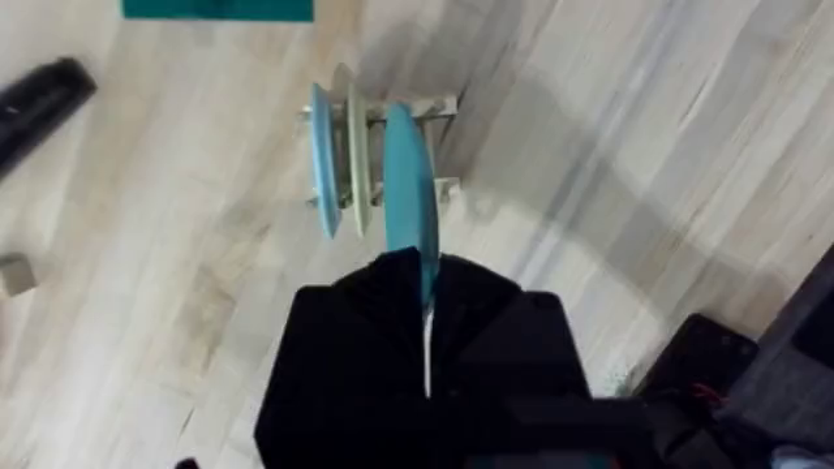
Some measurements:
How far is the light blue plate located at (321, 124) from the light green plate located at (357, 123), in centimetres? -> 2.4
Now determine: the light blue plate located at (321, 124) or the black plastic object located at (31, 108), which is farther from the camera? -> black plastic object
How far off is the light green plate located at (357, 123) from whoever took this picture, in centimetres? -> 29.8
